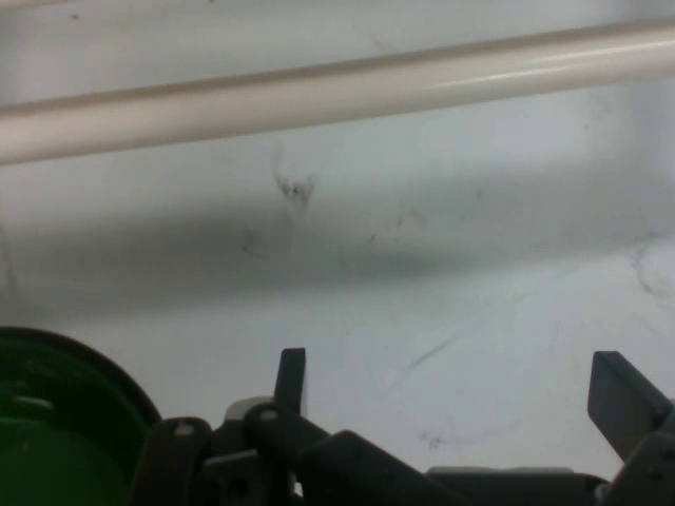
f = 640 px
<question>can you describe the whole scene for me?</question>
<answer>a black gripper reaches in from the bottom over a white surface with dark scuffs and smudges. a cream-coloured bar runs across the upper part, and part of a round green object shows in the lower left corner.</answer>
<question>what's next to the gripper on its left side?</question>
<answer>a round green thing with a dark rim, maybe a bowl or cup, is just left of the gripper.</answer>
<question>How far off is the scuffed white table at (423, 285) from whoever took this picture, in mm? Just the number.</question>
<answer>311</answer>
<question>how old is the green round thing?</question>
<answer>i can't tell its age from a photo.</answer>
